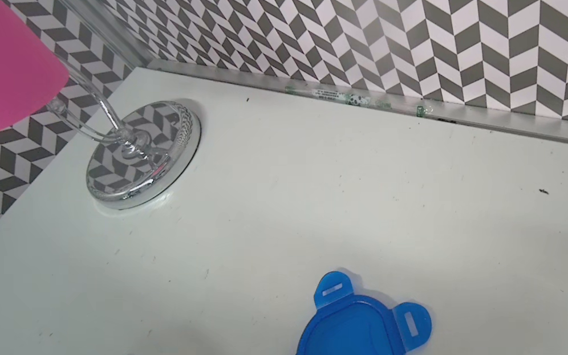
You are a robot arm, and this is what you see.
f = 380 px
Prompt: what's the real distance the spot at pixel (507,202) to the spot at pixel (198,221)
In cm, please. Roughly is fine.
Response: approx 32 centimetres

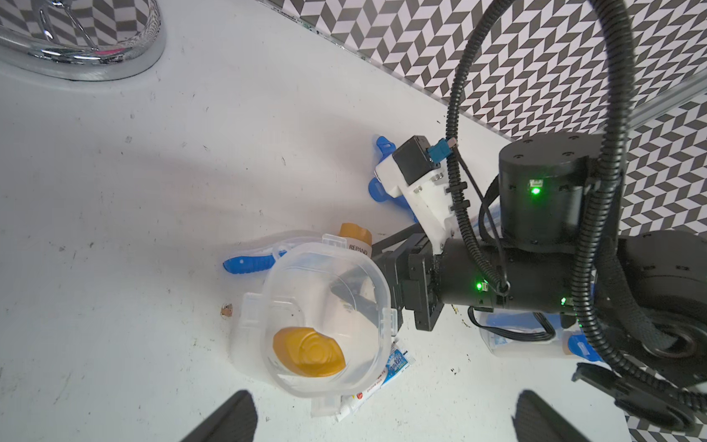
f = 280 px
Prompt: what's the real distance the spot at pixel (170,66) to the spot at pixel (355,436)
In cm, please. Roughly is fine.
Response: approx 40 centimetres

